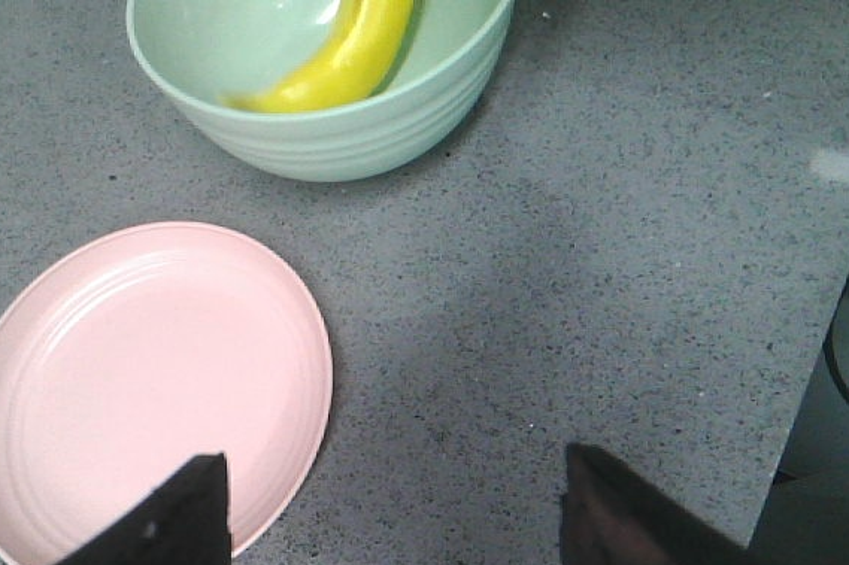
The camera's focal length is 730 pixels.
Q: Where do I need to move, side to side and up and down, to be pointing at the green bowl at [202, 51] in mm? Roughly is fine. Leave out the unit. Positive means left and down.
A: 101, -72
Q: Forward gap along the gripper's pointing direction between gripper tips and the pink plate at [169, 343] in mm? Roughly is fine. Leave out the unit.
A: 278
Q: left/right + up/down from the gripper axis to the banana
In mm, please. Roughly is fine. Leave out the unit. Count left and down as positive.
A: 17, -64
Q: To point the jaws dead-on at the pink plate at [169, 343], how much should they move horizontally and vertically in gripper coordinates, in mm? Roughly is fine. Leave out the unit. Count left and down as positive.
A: 117, 77
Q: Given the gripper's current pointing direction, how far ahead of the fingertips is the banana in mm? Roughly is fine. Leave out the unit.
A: 315
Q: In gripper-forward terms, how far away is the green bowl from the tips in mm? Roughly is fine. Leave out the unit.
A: 348
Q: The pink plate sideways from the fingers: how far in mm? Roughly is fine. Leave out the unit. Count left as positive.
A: 117
